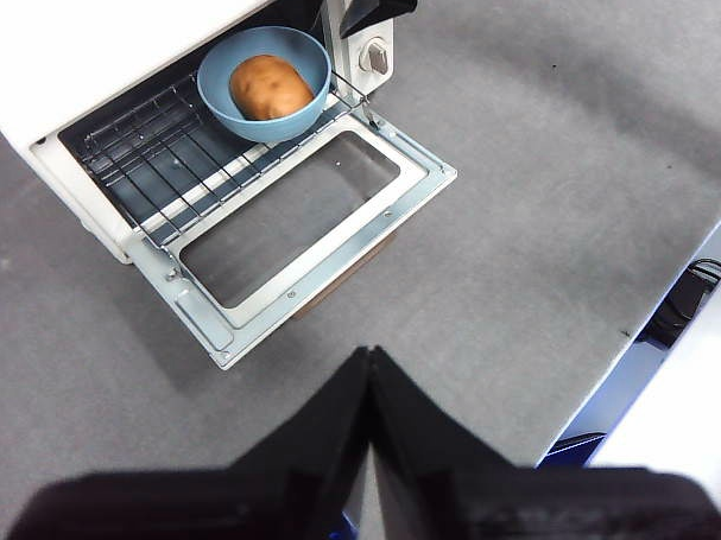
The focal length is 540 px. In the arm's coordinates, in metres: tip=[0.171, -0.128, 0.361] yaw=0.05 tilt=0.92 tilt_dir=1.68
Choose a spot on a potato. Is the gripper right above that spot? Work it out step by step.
Potato: at (269, 89)
Where the gripper would land: (405, 536)
Error right in the image ≈ -0.106 m
Error up in the image ≈ 0.343 m
Image right, in the arm's axes = (cos(yaw), sin(yaw)) = (cos(0.05), sin(0.05)) = (0.999, 0.050)
Image up, in the arm's axes = (-sin(yaw), cos(yaw)) = (-0.050, 0.999)
Move = error right * image right + error up * image up = -0.106 * (0.999, 0.050) + 0.343 * (-0.050, 0.999) = (-0.123, 0.337) m
New position = tip + move = (0.171, -0.128) + (-0.123, 0.337) = (0.048, 0.209) m
Distance to move = sqrt((-0.123)^2 + 0.337^2) = 0.359 m
Lined up (within 0.02 m)? 0.359 >= 0.02, so no
